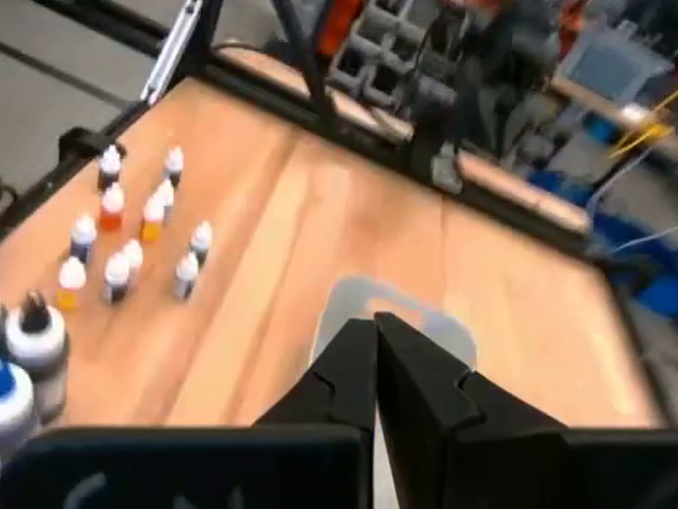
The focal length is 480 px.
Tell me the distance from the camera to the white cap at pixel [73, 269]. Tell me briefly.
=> About 0.352 metres.
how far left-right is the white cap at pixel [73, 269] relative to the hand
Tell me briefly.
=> About 0.201 metres to the left, I think.
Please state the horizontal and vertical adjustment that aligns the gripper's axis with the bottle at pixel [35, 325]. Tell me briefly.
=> You'd move 0.164 metres to the left and 0.070 metres down.
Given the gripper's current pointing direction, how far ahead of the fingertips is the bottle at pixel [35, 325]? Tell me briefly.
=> About 0.121 metres, forward only.
